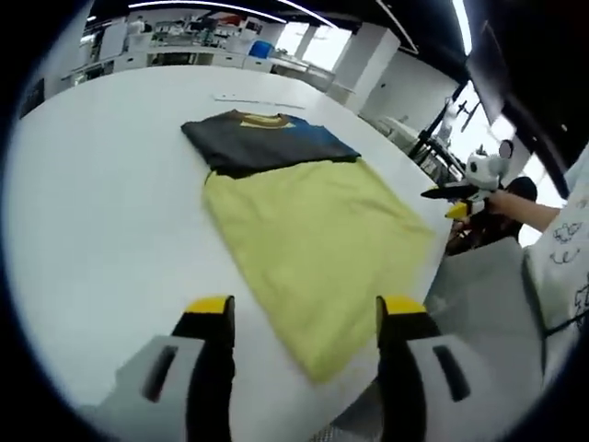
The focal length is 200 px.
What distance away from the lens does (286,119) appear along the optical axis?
421 mm

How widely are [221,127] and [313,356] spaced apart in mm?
348

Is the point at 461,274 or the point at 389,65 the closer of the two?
the point at 461,274

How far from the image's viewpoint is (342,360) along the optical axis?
5.25 inches

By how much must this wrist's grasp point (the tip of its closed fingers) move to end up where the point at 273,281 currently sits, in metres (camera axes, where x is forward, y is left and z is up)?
(0.039, 0.023, -0.006)

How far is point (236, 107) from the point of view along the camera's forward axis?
1.276ft

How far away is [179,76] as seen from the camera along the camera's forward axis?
1.479ft

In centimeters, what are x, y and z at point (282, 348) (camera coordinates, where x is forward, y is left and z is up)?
(12.6, 1.6, -10.3)

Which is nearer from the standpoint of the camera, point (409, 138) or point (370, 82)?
point (409, 138)

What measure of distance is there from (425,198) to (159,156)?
0.622 metres

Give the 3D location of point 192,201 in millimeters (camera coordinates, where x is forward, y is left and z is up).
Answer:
(181, 116, 16)

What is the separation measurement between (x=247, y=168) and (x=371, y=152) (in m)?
0.415

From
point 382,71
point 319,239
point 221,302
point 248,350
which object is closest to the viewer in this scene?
point 221,302

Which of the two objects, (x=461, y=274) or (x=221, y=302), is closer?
(x=221, y=302)

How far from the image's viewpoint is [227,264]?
0.513 feet

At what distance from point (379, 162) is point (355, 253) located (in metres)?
0.360

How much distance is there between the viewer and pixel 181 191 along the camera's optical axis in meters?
0.182

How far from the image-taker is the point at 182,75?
1.531 feet

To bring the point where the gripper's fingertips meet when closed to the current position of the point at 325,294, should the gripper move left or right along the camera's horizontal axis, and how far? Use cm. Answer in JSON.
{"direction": "right", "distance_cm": 2.4}

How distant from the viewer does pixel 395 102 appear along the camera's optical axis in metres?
3.961

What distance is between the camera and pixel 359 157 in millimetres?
412

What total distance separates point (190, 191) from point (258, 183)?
3.32 inches

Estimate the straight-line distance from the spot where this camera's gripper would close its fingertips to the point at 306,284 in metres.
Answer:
0.051

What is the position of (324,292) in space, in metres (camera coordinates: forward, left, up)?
(0.174, -0.020, -0.072)

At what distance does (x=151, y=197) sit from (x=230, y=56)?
7.834ft

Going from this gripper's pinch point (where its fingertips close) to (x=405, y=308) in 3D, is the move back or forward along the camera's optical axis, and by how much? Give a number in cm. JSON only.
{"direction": "back", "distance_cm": 4.1}

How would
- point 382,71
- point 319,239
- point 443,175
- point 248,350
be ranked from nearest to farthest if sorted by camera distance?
point 248,350
point 319,239
point 443,175
point 382,71
